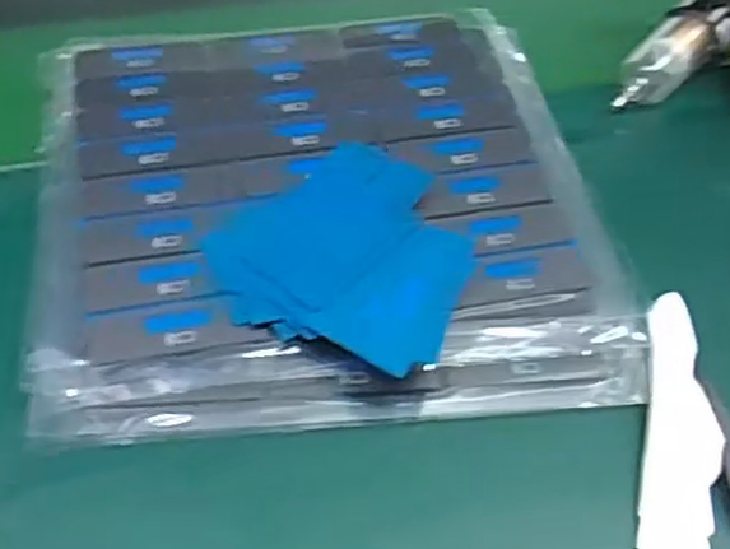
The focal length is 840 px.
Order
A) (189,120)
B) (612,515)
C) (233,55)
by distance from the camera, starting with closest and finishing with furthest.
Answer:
(612,515) → (189,120) → (233,55)

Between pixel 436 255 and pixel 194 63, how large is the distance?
0.610 feet

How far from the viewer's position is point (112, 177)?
1.302ft

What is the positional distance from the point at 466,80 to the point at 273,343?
200mm

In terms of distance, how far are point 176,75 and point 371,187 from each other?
0.440 ft

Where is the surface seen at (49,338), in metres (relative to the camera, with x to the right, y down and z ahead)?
(-0.129, 0.026, 0.340)

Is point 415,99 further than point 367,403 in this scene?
Yes

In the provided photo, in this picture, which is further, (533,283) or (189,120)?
(189,120)

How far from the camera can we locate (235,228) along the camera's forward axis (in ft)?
1.249

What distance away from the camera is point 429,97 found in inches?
17.68

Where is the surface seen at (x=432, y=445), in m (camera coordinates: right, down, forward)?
(0.027, 0.069, 0.344)

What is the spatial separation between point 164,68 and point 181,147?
64 millimetres

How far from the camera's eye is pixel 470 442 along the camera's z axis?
1.137ft

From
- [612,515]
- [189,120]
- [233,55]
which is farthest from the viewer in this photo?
[233,55]

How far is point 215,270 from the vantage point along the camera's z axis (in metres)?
0.366

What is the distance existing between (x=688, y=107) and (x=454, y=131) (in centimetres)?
16.8

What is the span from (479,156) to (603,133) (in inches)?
5.48

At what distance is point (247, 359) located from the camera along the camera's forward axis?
13.60 inches

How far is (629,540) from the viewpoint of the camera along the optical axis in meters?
0.329

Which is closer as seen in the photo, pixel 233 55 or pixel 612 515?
pixel 612 515

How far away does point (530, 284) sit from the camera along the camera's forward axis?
0.379m

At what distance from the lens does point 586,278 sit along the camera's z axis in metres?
0.389

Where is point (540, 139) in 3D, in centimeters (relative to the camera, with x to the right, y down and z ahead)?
(9.2, -7.1, 44.3)
